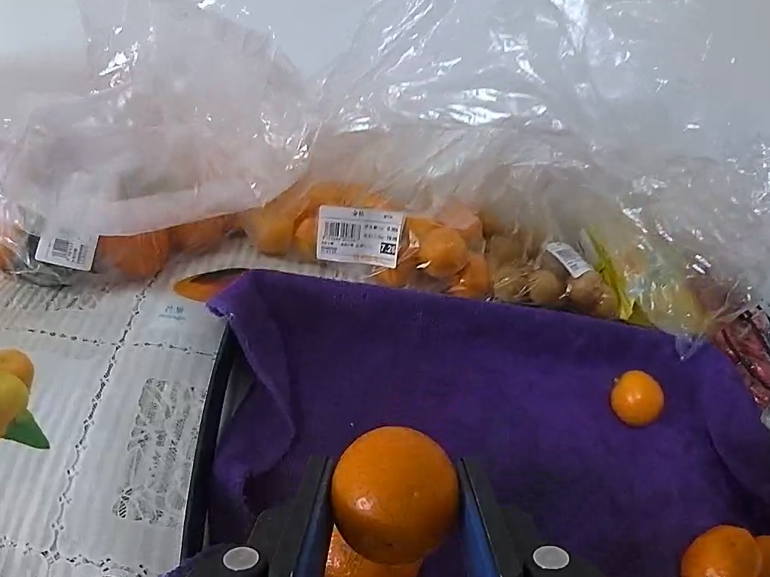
Would you mind estimating how wide the orange @ (x=394, y=496) is in centimetres? Just the number. -> 2.9
Which one is less deep in the scene, the purple terry towel @ (x=509, y=386) or the orange @ (x=394, y=496)? -> orange
